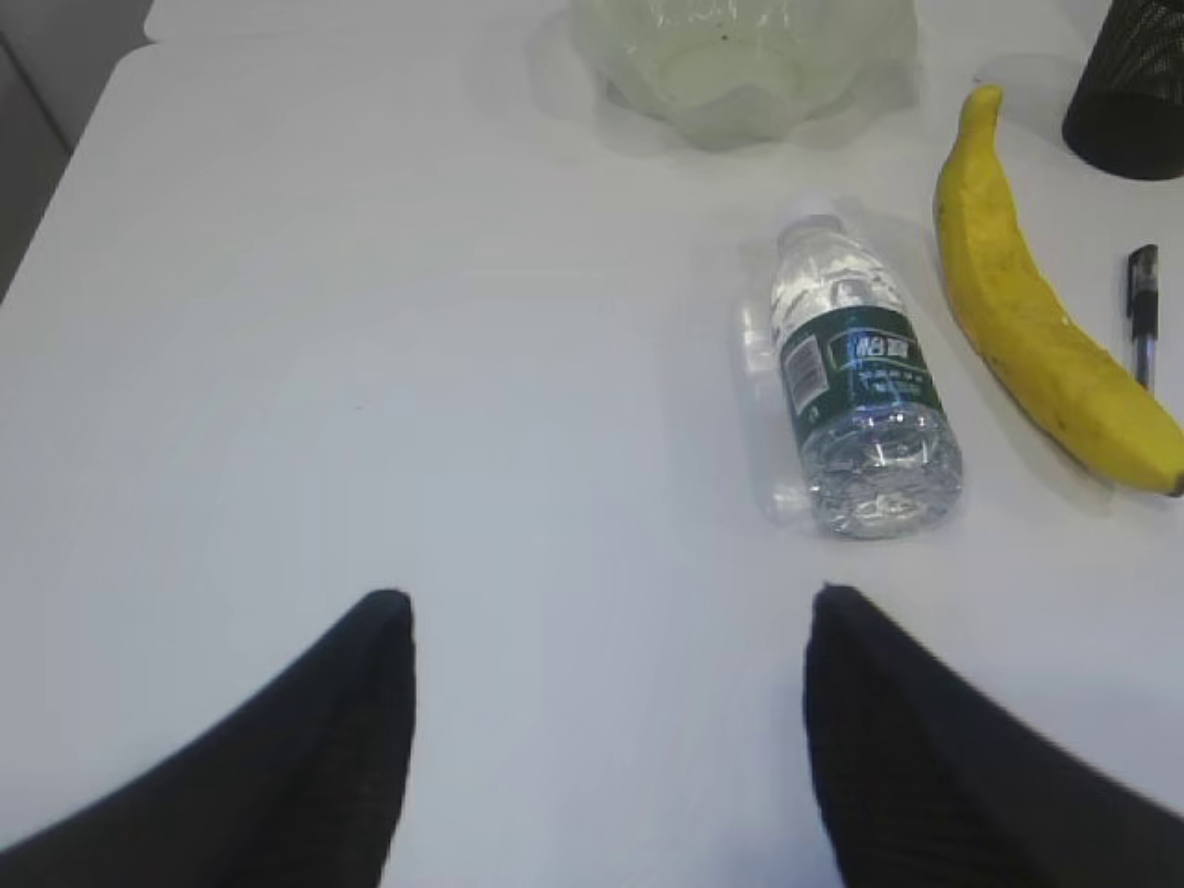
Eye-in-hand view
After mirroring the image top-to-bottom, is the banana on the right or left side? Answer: right
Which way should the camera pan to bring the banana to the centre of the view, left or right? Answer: right
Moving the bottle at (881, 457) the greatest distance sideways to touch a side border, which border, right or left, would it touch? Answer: left
